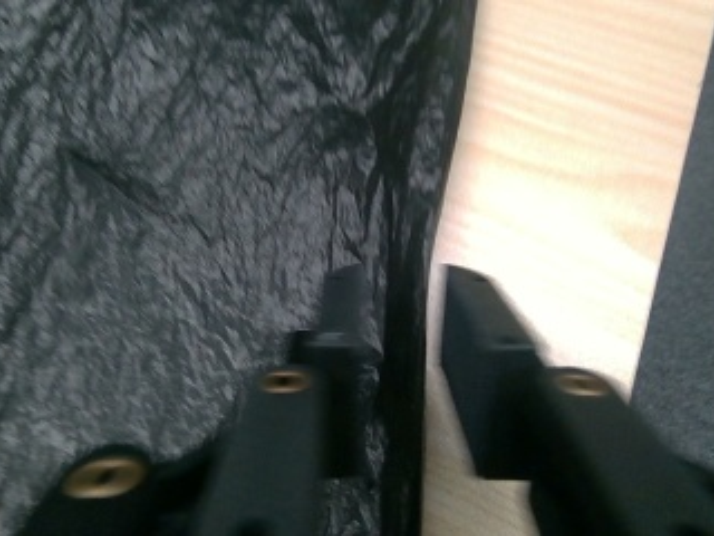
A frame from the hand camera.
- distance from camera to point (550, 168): 0.15 m
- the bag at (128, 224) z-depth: 0.14 m
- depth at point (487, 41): 0.17 m
